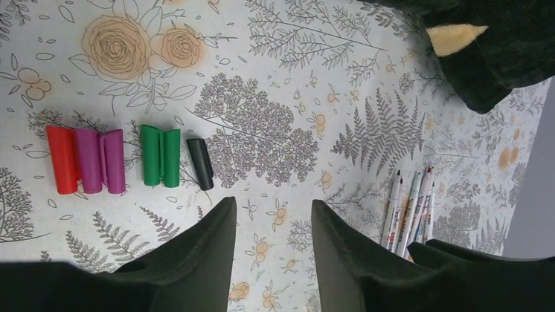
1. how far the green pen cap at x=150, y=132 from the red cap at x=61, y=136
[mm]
Somewhere around 50 mm.
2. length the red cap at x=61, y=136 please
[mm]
Maybe 40 mm.
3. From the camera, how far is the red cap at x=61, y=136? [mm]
Roughly 185 mm from the viewpoint.
